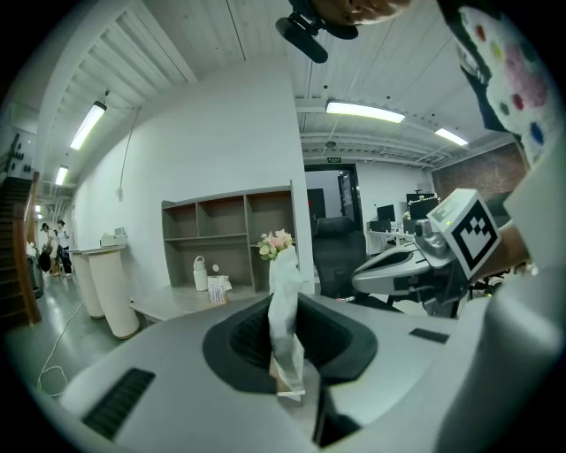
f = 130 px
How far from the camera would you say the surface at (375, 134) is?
217.8cm.

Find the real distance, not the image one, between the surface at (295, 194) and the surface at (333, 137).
240.3cm.

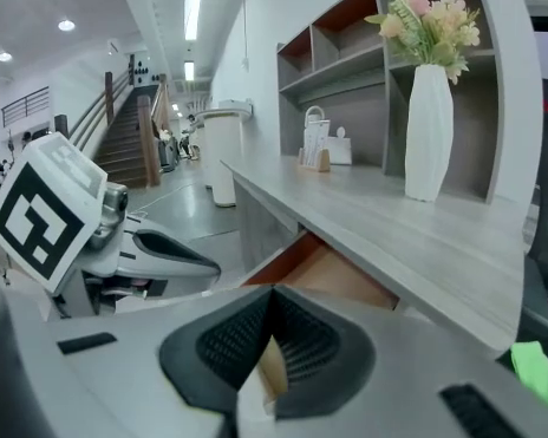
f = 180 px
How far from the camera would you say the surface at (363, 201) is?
24.7cm.

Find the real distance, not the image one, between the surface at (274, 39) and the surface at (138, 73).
604.8cm.

